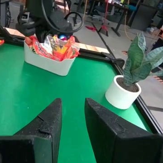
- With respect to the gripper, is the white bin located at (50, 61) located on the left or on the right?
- left
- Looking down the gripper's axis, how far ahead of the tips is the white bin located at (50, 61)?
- 17.1 inches
